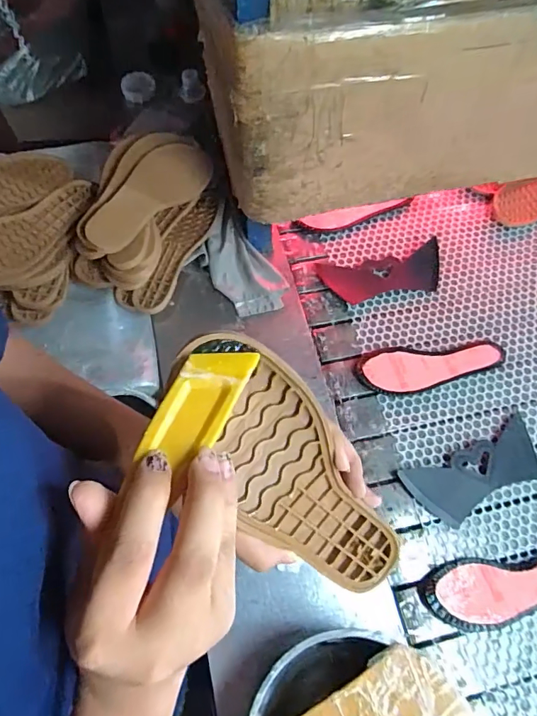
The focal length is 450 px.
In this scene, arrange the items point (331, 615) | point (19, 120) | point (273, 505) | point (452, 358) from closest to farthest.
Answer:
point (273, 505), point (331, 615), point (452, 358), point (19, 120)

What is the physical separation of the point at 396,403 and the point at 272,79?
1.518 feet

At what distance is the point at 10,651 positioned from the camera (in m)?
0.187

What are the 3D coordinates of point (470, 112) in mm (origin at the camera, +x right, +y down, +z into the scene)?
(255, -310, 567)

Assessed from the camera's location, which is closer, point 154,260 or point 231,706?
point 231,706

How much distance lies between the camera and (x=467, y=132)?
1.948ft

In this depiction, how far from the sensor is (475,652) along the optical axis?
563 millimetres

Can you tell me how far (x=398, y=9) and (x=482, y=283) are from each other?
47.1 cm

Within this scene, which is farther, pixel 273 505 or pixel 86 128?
pixel 86 128

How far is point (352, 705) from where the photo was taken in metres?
0.457

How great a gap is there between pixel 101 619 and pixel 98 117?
121.4cm

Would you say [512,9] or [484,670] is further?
[484,670]

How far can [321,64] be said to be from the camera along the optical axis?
471 mm

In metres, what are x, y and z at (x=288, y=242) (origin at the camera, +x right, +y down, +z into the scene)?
(0.037, -0.211, 0.819)

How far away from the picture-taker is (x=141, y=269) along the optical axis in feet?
2.117

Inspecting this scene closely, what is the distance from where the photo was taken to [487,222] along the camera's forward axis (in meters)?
0.834

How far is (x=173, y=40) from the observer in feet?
3.472

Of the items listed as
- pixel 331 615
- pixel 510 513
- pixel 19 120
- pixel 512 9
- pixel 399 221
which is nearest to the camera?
pixel 512 9

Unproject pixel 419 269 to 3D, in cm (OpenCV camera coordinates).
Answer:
(26.3, -15.5, 78.3)

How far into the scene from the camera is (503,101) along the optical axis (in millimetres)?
557

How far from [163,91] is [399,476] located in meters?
0.862

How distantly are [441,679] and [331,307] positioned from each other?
0.515 m

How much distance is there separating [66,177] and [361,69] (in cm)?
47.1
